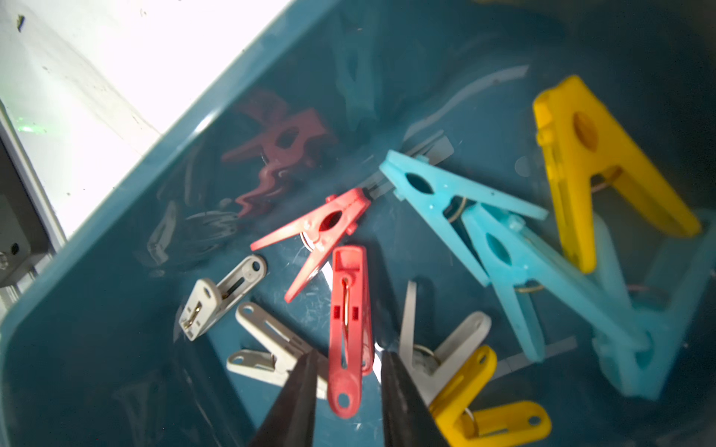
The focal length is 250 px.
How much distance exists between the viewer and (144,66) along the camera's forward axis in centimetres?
13.0

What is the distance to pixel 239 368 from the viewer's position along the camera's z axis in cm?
11.9

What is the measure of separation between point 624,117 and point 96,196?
25.1cm

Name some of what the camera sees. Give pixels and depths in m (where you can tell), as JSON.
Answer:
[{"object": "red clothespin", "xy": [348, 305], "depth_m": 0.095}, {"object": "box", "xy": [96, 271]}]

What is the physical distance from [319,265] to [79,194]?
0.17 metres

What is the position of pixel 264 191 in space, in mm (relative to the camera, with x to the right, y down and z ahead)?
(-32, -11, 94)

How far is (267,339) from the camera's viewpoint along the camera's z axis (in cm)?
11.2

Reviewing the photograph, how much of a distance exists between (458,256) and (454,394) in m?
0.05

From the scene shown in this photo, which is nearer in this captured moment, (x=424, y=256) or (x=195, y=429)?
(x=424, y=256)

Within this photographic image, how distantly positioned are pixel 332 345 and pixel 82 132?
0.19 meters

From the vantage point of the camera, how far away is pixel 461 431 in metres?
0.09

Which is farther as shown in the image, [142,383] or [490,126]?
[142,383]

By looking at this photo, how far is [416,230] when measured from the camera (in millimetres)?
100

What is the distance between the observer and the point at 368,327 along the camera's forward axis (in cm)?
10.1

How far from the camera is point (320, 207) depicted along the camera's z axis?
10.0 cm

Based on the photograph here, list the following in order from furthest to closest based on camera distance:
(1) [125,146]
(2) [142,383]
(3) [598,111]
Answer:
1. (1) [125,146]
2. (2) [142,383]
3. (3) [598,111]

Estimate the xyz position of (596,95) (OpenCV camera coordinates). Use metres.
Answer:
(0.079, -0.039, 0.081)

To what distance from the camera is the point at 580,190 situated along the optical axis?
0.243ft
